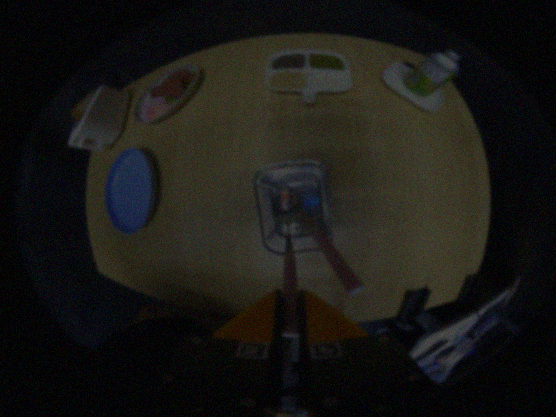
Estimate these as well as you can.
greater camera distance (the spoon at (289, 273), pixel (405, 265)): Pixel (405, 265)
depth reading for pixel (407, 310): 257 mm
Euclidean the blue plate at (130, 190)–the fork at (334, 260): 452 mm
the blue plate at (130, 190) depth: 342 mm
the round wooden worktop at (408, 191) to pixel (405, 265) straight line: 152 mm
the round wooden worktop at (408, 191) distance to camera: 259 mm
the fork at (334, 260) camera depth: 141 mm
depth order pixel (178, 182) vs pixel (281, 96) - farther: Pixel (178, 182)
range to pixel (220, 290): 334 mm
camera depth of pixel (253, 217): 307 mm
